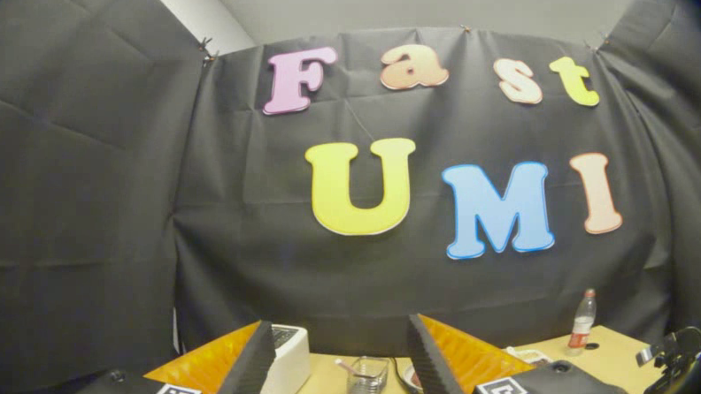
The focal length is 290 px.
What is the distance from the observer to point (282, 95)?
1057 mm

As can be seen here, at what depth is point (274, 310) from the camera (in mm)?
853

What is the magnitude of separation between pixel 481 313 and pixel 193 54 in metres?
1.733

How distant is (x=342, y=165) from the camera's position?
3.077 feet

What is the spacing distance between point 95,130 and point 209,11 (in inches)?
71.40

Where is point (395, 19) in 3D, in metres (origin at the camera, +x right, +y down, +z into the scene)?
(0.446, -1.851, 2.109)

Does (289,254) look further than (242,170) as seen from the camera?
No

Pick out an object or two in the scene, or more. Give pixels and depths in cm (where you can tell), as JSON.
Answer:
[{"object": "small wire basket", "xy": [368, 378]}, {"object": "white boxy toaster", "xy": [284, 363], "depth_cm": 48.0}]

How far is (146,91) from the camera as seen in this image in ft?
2.590

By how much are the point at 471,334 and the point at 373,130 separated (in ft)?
2.784

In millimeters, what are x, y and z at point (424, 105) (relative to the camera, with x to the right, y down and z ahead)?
(272, -375, 954)

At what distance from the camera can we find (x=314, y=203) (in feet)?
3.010

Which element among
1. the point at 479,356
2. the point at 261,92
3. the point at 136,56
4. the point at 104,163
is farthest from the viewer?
the point at 261,92

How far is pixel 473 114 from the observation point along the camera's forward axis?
91.9 centimetres

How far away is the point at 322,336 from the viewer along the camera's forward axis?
0.822 metres

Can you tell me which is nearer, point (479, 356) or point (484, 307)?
point (479, 356)

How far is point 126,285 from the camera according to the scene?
0.636 metres

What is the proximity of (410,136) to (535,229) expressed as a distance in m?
0.565
